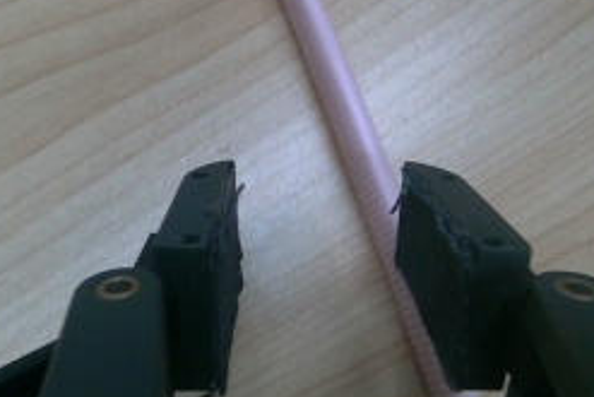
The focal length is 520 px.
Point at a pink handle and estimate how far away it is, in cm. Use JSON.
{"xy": [369, 169], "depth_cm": 13.3}
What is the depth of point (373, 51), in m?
0.147
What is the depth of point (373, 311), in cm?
12.5
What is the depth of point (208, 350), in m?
0.080
